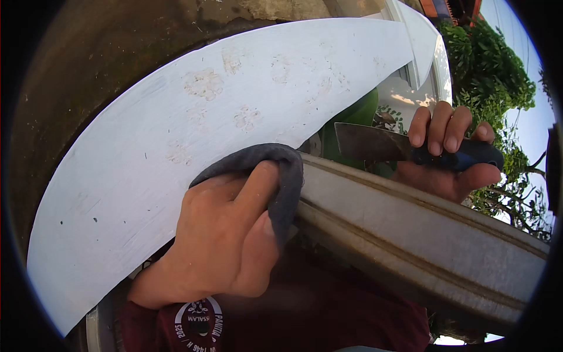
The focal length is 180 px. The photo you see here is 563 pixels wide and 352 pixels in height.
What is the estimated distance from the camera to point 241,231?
0.097 m

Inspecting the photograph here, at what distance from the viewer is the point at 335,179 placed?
0.163m

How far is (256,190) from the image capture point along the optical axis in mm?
108

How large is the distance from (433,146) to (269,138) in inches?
6.67

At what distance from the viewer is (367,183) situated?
145mm

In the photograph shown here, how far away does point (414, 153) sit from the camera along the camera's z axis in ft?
0.473

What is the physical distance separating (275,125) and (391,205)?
0.146 meters

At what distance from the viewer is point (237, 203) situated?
0.342ft

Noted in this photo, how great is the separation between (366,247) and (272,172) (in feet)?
0.254

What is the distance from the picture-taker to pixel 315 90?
0.222 metres

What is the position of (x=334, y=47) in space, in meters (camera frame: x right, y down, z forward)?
(0.075, -0.187, 0.221)

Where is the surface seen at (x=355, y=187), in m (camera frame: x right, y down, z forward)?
(0.061, 0.015, 0.147)

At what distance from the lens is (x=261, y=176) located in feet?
0.365

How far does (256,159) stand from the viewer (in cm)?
12.0

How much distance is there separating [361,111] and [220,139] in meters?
0.254

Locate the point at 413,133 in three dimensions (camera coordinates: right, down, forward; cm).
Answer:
(11.3, -3.2, 12.7)
